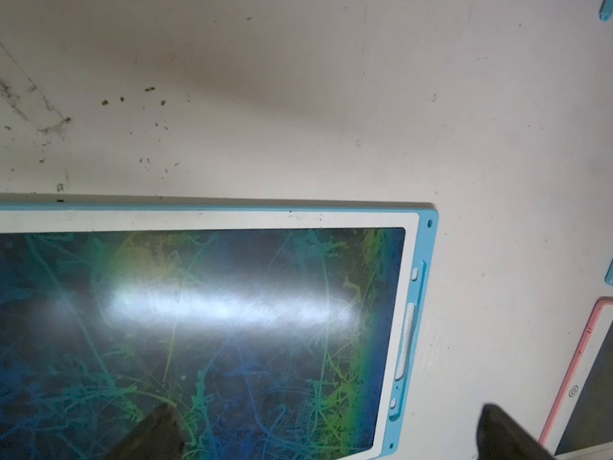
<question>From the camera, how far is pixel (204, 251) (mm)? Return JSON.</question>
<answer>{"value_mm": 171}</answer>
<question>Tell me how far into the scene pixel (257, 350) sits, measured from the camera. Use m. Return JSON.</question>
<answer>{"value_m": 0.196}</answer>
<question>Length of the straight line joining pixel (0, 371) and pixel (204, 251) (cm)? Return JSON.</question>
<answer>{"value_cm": 10.2}</answer>
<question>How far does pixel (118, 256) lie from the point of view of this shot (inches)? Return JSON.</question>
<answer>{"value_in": 6.3}</answer>
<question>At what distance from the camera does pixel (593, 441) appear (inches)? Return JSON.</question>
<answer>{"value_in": 14.3}</answer>
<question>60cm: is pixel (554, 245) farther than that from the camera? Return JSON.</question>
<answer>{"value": false}</answer>
